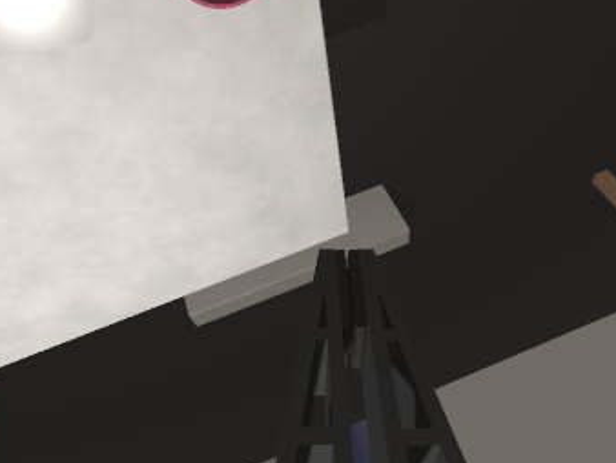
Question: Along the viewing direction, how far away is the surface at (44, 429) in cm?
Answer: 250

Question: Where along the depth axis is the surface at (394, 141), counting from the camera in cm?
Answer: 178

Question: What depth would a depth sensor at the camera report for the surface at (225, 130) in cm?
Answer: 54

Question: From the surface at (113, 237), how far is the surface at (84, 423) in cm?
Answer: 239

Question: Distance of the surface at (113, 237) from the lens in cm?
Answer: 60

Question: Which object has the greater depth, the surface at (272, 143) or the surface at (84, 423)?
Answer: surface at (84, 423)

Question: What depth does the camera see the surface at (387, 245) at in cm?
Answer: 184

